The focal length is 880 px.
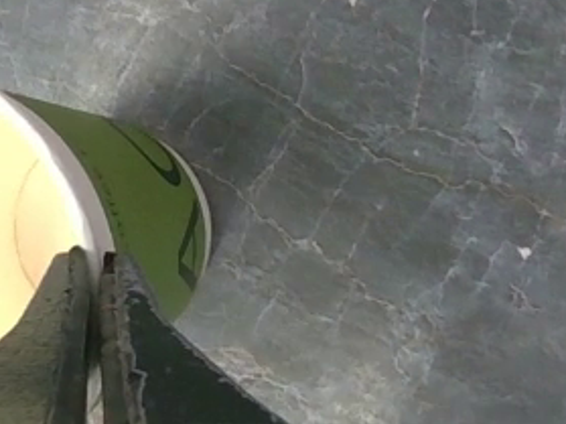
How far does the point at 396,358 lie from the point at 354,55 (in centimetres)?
8.3

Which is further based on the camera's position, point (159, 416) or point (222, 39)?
point (222, 39)

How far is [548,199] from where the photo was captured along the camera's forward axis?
0.238 meters

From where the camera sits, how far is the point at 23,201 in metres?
0.208

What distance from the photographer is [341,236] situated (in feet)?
0.816

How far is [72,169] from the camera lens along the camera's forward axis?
14.5 centimetres

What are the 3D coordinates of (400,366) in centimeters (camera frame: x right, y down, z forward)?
(3.0, 4.2, 25.2)

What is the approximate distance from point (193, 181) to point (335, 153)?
0.130 ft

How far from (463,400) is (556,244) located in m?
0.049

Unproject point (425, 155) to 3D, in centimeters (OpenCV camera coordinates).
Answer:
(3.6, -1.5, 24.1)

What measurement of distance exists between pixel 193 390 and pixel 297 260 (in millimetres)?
165

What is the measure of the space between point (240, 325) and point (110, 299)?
0.145 meters

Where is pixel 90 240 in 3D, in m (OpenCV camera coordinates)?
(-0.031, 0.005, 0.139)

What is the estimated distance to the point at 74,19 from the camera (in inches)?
9.90

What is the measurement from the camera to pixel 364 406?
0.256 m

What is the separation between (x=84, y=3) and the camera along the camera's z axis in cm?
25.0

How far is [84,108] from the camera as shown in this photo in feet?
0.839

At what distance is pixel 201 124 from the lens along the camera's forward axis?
9.85 inches

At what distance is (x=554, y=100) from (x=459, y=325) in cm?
6.3
